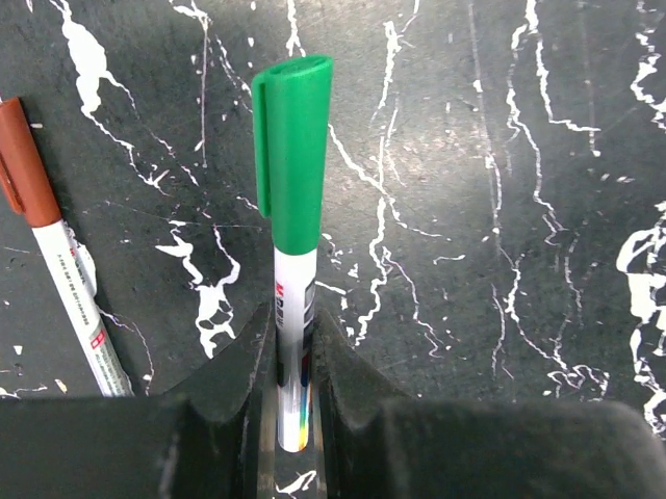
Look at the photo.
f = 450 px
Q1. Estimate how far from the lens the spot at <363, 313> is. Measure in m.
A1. Roughly 0.196 m.

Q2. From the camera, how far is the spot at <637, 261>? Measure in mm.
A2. About 209 mm from the camera.

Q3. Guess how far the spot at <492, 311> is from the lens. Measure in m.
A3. It's roughly 0.207 m from the lens.

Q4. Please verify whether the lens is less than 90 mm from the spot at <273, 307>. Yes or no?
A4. No.

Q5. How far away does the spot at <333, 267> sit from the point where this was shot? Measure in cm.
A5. Looks like 18.4 cm.

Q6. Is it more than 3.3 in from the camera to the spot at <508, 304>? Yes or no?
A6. Yes.

